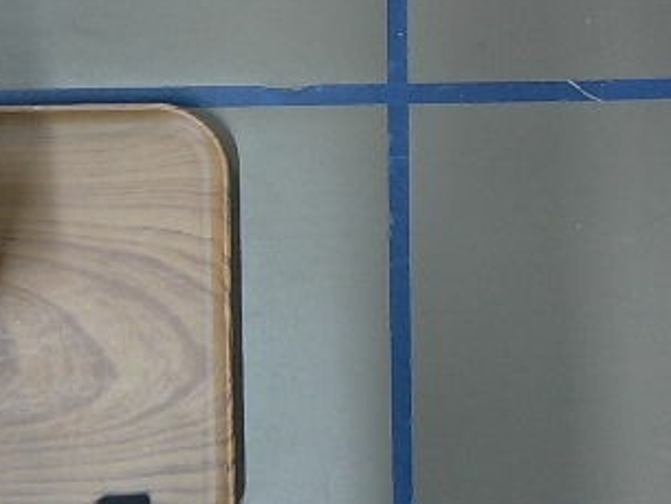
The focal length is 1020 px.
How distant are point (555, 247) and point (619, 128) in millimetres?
66

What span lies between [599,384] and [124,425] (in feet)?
0.767

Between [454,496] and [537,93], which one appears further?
[454,496]

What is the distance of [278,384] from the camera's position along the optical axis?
0.510 m

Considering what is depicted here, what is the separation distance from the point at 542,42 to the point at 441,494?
0.228m

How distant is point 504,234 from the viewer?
0.497 m

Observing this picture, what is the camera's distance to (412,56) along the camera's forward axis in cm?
48.4

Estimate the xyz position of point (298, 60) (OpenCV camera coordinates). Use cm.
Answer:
(-1.8, -9.2, 48.4)

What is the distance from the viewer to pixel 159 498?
20.34 inches

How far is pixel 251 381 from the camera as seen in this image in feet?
1.671

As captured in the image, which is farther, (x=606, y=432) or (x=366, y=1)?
(x=606, y=432)

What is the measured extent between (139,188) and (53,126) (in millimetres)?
50

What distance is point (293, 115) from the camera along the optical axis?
48.9 cm

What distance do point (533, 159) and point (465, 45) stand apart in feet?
0.213

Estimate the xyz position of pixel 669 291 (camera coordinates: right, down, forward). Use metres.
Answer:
(0.165, 0.020, 0.501)

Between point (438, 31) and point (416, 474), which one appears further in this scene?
point (416, 474)

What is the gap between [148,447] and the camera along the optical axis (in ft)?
1.682

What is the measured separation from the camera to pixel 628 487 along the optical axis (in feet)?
1.697

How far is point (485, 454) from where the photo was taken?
515mm

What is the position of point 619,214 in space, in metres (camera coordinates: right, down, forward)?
(0.139, -0.018, 0.495)

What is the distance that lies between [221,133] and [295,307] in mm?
92
